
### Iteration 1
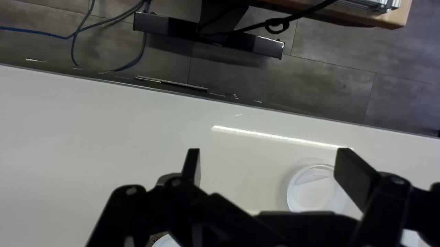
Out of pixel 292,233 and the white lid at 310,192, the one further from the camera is the white lid at 310,192.
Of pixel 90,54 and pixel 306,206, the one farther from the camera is pixel 90,54.
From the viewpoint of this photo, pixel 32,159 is 0.331m away.

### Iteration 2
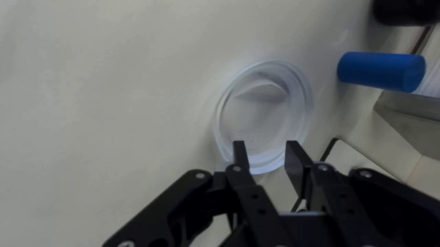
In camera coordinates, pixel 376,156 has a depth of 0.321m.
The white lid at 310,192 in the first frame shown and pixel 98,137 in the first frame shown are 0.311m apart.
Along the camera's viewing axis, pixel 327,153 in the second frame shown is 0.273m out.
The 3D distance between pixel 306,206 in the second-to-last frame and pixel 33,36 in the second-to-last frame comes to 1.249m.
